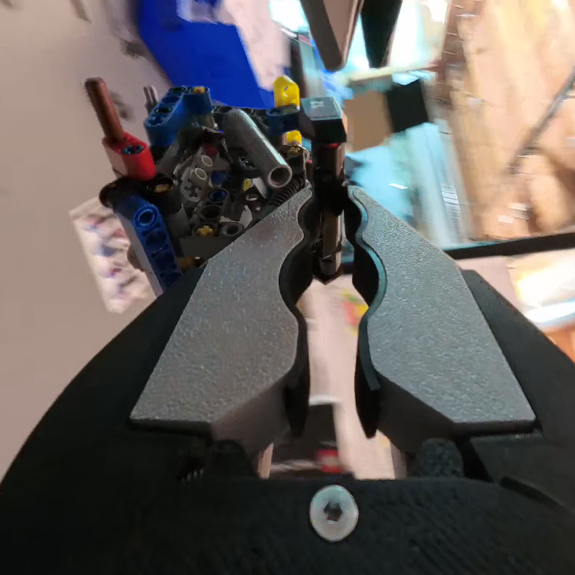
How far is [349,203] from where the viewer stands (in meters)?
0.12

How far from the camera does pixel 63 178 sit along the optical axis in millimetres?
280

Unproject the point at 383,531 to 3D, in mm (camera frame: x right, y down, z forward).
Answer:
(12, 28, 52)

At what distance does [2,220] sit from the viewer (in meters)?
0.23

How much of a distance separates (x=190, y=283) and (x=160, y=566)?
0.05 m

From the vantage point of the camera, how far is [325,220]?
0.447 feet

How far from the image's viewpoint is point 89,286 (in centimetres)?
30.0

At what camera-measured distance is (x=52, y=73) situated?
275 millimetres

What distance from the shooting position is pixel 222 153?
0.14 m

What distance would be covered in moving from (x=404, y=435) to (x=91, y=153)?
0.31 m

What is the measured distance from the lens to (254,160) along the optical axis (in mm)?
121

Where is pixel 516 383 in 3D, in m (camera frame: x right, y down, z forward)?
(0.039, 0.015, 0.069)

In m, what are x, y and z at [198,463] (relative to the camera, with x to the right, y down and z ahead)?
(-0.012, 0.024, 0.066)

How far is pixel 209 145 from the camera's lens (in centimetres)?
14.2
